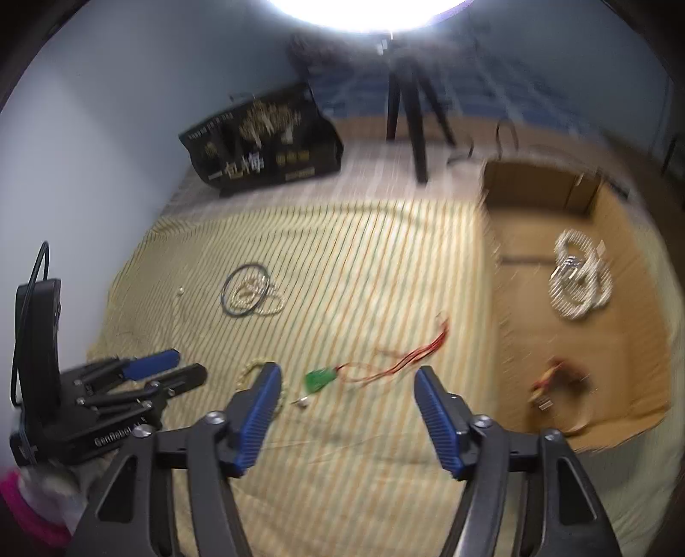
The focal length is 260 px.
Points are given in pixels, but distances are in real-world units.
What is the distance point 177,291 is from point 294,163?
0.252 metres

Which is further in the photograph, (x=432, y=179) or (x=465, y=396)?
(x=432, y=179)

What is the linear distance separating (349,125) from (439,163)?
220mm

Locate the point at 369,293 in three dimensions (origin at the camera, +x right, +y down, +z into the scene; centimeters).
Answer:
(2.4, -0.5, 24.9)

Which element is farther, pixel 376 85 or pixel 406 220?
pixel 376 85

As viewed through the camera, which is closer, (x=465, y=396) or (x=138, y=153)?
(x=465, y=396)

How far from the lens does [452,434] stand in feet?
0.229

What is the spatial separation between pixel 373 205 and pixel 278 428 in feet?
0.841

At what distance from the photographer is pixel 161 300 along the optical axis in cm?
33.0

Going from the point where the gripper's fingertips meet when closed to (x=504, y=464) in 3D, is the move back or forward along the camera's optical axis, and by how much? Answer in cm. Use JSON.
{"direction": "back", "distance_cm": 7.8}

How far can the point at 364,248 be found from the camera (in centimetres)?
27.4

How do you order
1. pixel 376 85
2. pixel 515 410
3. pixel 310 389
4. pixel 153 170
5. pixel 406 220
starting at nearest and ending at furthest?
pixel 515 410 < pixel 310 389 < pixel 406 220 < pixel 153 170 < pixel 376 85

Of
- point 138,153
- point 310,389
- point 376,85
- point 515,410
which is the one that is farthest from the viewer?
point 376,85

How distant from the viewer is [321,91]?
0.642 meters

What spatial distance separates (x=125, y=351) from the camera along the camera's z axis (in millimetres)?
311

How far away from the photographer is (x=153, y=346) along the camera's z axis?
29.5 centimetres

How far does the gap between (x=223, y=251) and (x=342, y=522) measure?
348 millimetres

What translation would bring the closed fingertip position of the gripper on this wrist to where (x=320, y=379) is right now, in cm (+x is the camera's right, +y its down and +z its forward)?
(-2.2, 3.4, 9.2)

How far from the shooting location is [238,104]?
0.269 m

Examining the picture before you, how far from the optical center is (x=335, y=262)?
0.275 metres

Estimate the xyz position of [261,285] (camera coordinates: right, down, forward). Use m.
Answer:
(-0.094, -0.015, 0.289)

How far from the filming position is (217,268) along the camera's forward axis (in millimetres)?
326

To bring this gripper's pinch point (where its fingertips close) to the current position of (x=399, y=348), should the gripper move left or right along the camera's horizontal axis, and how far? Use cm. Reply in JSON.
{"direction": "right", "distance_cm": 4.5}

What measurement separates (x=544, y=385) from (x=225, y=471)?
7.88 inches

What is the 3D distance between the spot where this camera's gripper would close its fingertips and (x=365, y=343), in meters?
0.099

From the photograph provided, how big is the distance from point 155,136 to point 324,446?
0.683 metres

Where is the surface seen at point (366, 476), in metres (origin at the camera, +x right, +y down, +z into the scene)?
(0.018, 0.141, 0.174)
